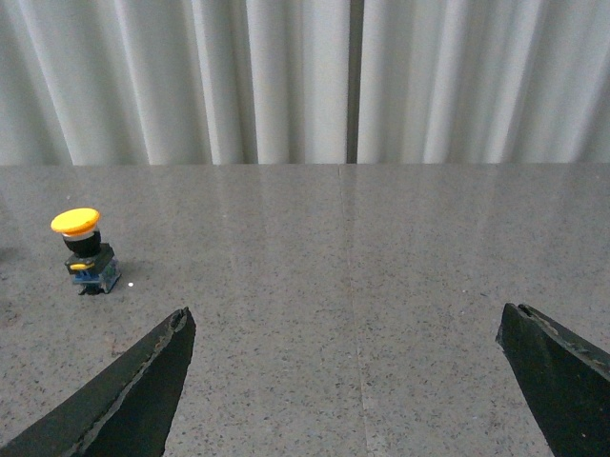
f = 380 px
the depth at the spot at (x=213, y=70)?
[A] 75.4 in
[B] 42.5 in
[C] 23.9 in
C
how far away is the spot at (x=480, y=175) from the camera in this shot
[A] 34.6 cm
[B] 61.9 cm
B
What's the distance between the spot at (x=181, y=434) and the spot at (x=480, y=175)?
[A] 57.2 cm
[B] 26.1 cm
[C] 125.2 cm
A
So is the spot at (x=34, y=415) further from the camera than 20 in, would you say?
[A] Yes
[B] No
B
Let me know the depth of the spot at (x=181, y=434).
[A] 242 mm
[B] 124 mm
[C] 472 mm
A
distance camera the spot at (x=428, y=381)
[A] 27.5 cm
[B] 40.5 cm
A
